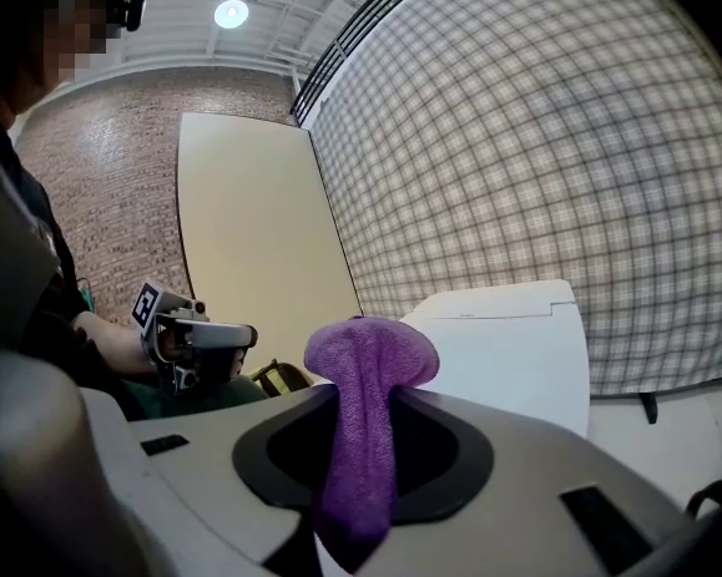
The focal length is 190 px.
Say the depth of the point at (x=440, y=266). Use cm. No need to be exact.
70 cm
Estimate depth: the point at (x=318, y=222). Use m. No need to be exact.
1.16 m
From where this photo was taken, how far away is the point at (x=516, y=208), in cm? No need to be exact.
44 cm
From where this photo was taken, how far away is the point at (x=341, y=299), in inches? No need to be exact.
47 in
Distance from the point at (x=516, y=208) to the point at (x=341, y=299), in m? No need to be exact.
1.01 m
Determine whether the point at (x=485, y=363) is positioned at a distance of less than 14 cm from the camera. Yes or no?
No
